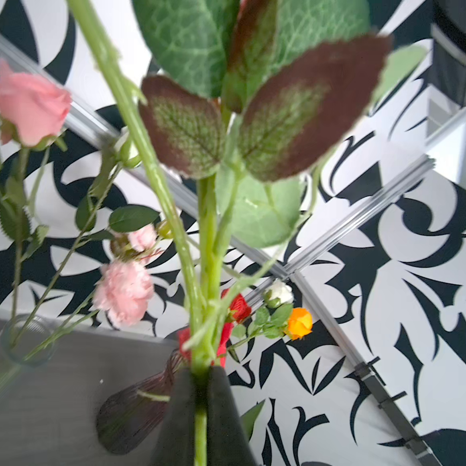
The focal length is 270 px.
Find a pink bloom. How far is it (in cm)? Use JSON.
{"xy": [34, 104], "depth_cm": 22.0}
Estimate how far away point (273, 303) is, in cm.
57.8
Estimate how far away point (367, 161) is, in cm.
70.1
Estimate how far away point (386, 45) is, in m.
0.063
